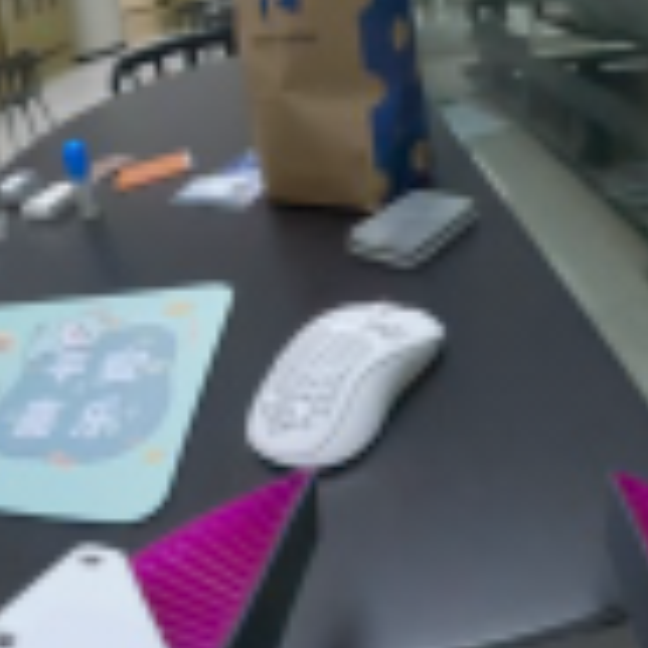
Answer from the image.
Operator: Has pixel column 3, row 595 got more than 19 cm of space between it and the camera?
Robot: Yes
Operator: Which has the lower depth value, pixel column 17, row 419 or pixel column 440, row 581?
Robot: Pixel column 440, row 581
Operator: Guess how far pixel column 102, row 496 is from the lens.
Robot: 29.9 cm
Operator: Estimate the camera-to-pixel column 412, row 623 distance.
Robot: 21.4 cm
